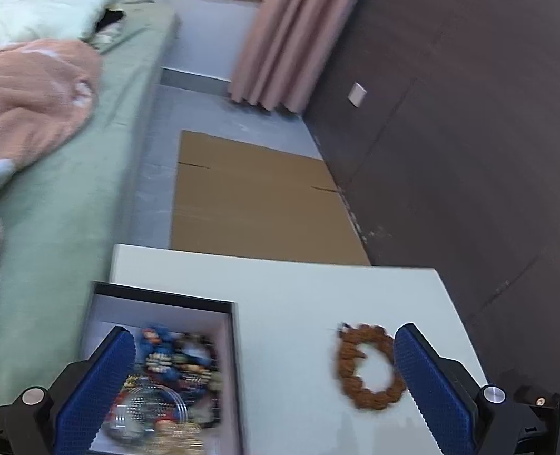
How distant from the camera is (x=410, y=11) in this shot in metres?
1.022

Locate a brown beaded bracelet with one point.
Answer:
[368, 369]

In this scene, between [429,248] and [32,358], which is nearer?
[32,358]

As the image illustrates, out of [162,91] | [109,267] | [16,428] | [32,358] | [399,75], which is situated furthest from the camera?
[162,91]

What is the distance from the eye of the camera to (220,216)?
3.395 feet

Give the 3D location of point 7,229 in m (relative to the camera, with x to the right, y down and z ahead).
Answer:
(-0.276, 0.000, 0.243)

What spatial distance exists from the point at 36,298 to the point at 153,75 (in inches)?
25.26

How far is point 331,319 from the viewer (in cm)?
33.3

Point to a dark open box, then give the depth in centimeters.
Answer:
(231,348), 21.0 centimeters

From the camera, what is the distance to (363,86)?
4.283 feet

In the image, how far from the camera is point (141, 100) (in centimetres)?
54.0

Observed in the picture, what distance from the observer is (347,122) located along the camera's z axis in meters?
1.399

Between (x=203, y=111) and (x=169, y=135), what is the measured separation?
31.7cm

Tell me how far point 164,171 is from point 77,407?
1105 millimetres

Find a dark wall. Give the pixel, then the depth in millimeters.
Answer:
[500, 111], 698 millimeters

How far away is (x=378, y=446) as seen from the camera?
24.4cm

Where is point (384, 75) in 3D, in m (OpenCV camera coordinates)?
(0.430, -0.619, 1.172)

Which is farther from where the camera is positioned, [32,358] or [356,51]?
[356,51]

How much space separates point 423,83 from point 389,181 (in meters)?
0.382

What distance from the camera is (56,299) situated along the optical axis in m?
0.229
